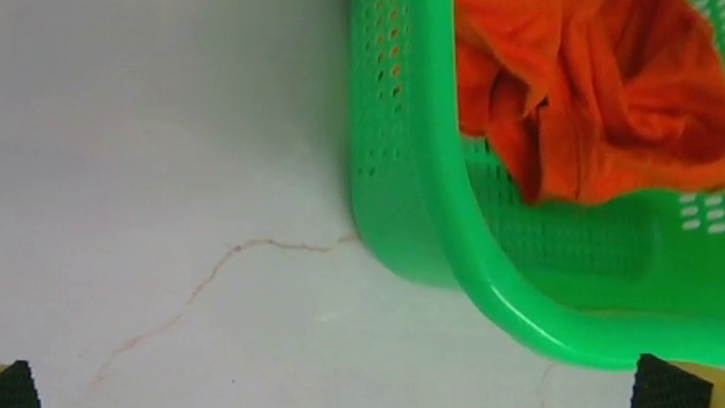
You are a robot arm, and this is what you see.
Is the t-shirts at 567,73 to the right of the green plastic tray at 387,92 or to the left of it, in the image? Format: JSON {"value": "right"}
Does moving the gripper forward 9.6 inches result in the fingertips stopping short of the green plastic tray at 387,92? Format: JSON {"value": false}
